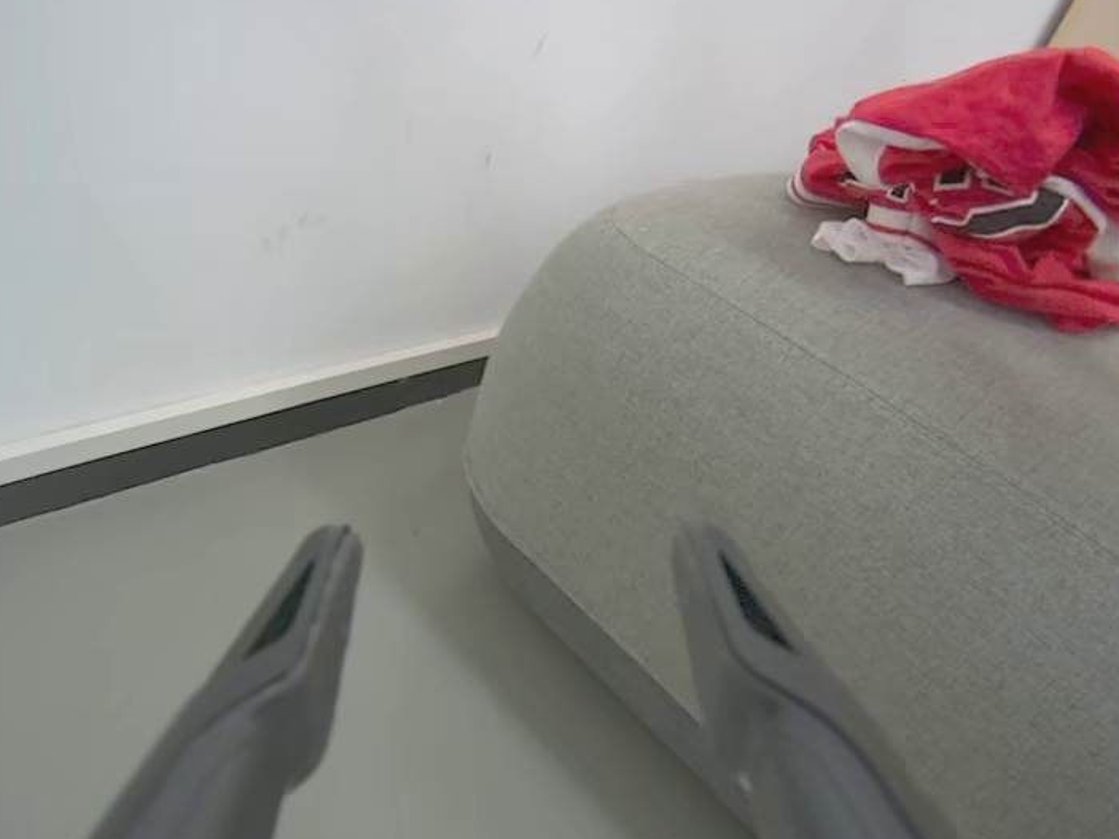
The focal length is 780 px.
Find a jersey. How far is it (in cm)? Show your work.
Position in the image: (1008, 179)
Edges: (991, 59), (991, 301)
Size in pixels = 301 - 59 = 242 px
Real size ≈ 11.8 cm
Depth = focal length × real size / size in pixels = 780 × 11.8 / 242 = 38.0 cm
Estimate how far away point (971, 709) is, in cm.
35.3
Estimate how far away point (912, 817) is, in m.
0.063
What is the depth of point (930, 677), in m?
0.363
